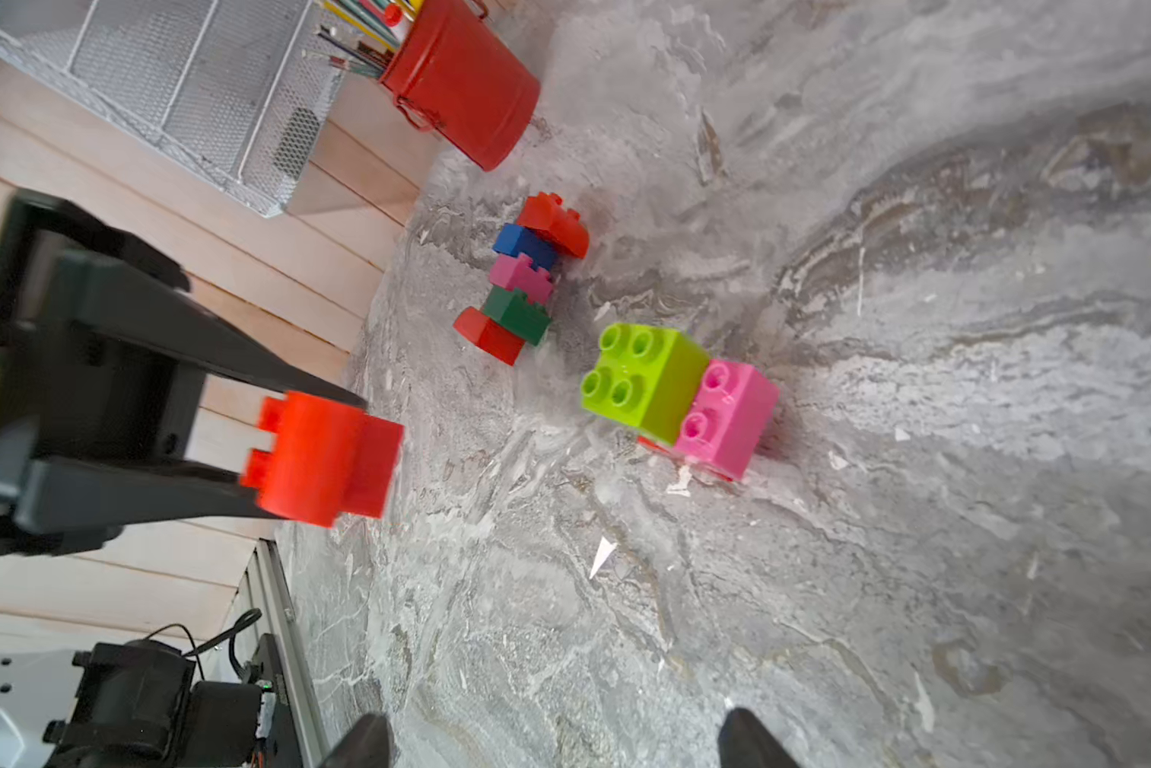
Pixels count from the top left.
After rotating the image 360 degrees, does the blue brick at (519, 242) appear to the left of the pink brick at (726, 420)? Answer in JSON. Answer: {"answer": "yes"}
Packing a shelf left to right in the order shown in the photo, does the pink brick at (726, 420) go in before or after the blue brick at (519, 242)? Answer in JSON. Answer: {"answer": "after"}
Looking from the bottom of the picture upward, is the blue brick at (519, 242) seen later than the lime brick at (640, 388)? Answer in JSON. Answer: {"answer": "yes"}
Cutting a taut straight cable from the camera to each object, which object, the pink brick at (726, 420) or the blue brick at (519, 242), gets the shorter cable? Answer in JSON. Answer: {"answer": "the pink brick"}
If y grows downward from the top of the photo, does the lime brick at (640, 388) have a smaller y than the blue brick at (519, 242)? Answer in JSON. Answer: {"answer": "no"}
